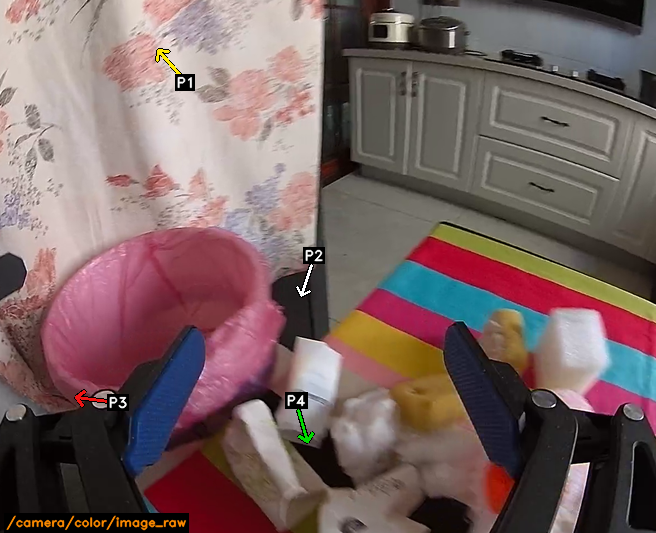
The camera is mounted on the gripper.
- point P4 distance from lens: 0.248 m.
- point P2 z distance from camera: 0.824 m.
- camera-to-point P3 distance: 0.205 m.
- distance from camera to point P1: 0.320 m.
